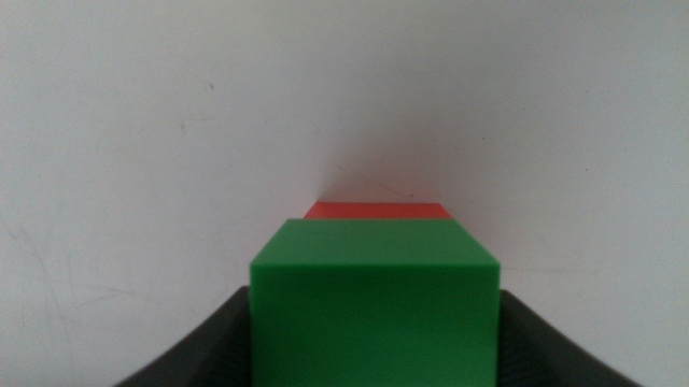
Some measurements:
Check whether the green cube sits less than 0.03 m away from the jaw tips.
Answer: Yes.
